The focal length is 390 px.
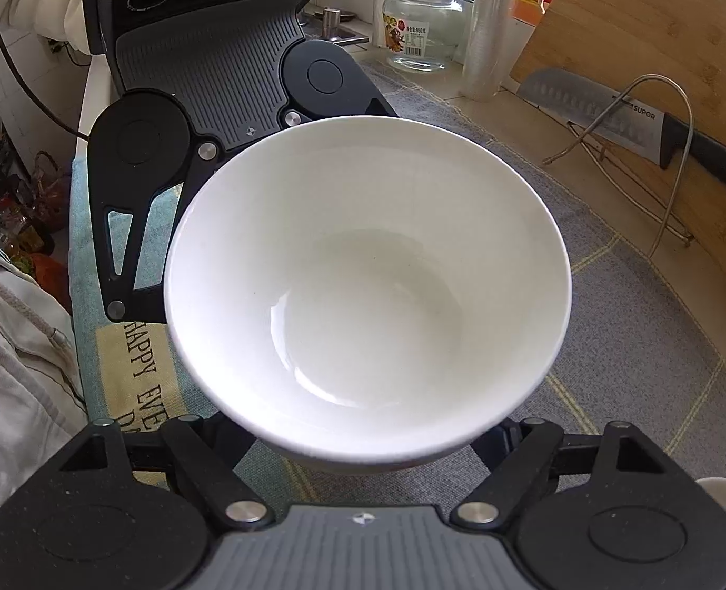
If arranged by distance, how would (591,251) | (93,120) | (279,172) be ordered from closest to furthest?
(279,172) → (591,251) → (93,120)

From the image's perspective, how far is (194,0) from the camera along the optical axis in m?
0.10

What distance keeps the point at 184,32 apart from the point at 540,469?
0.18 metres

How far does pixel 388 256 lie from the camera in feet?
0.44

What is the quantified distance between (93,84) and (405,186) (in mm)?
748

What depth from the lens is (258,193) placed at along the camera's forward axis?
11.5 centimetres

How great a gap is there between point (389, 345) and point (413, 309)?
15mm

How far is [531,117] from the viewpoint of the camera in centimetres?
42.2

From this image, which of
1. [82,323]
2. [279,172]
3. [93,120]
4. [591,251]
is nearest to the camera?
[279,172]

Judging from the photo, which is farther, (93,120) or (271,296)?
(93,120)

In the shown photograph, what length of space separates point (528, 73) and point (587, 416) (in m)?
0.35

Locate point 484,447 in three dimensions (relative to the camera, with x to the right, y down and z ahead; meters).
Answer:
(0.035, 0.044, 0.103)

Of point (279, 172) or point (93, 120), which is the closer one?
point (279, 172)

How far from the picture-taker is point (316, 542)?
48 millimetres

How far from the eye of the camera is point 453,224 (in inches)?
4.98

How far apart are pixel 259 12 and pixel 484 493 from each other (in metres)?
0.18

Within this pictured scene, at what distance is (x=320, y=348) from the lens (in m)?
0.12

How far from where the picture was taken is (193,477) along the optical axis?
64 millimetres

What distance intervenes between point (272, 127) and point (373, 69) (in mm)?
408

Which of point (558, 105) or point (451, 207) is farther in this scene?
point (558, 105)

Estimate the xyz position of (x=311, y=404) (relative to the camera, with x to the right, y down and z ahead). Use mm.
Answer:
(-15, 31, 109)

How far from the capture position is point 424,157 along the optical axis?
4.79 inches

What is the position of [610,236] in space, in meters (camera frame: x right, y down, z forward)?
(0.220, -0.053, 0.295)
